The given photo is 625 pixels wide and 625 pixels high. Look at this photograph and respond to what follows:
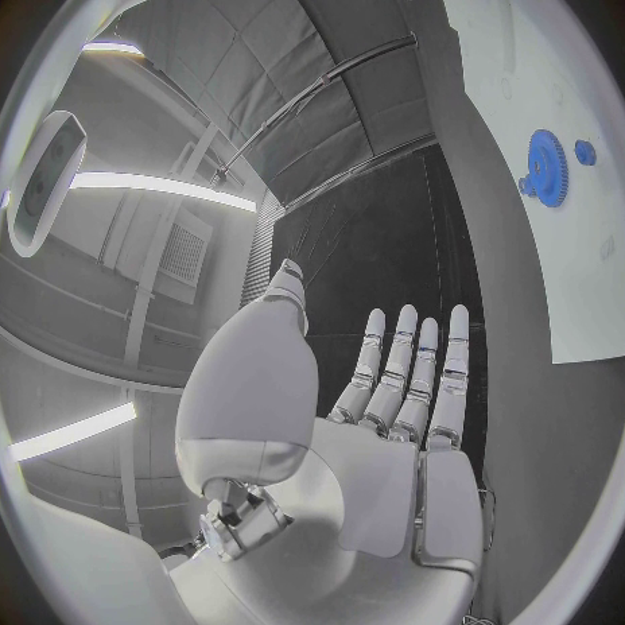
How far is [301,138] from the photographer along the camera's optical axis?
975mm

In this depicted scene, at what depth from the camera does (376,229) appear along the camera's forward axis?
87.9 centimetres

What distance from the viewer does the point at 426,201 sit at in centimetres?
70.7

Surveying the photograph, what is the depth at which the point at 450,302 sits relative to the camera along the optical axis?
62.6 centimetres

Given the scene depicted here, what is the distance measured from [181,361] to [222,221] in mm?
1432

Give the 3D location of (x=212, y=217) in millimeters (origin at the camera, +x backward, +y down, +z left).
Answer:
(-1975, -948, 1252)

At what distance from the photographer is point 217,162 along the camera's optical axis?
2.055 metres

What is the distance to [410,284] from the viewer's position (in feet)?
2.451

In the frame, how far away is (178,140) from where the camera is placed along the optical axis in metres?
1.543

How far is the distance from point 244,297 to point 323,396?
1301mm

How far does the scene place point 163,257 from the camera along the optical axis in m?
1.514

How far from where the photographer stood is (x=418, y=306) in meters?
0.706

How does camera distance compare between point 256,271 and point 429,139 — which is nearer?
point 429,139

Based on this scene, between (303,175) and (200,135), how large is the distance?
76.60 inches

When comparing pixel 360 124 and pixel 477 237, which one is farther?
pixel 360 124

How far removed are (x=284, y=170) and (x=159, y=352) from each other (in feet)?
5.580

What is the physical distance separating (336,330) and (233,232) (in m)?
1.875

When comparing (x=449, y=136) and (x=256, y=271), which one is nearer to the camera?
(x=449, y=136)

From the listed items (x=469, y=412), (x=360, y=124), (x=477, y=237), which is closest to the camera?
(x=477, y=237)

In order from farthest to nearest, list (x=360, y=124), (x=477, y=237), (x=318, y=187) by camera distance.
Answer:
(x=318, y=187)
(x=360, y=124)
(x=477, y=237)

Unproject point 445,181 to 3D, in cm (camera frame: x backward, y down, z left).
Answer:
(-64.0, -50.0, -61.9)

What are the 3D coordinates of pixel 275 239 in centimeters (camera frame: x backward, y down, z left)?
(-147.3, -49.6, 31.3)

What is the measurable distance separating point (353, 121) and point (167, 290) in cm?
197.3
